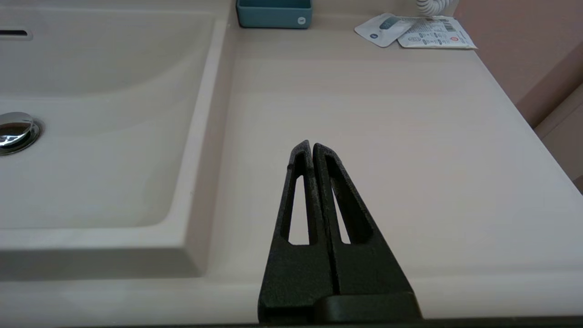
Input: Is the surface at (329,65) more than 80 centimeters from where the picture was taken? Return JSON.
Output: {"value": false}
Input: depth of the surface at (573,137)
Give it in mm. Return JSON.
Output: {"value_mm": 654}
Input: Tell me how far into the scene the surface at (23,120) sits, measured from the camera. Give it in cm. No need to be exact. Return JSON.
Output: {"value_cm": 40}
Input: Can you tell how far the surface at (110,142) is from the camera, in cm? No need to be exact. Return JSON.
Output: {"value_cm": 38}
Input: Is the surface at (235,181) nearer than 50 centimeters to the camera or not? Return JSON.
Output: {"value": true}
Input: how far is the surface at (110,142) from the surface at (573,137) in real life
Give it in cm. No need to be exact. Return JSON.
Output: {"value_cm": 92}
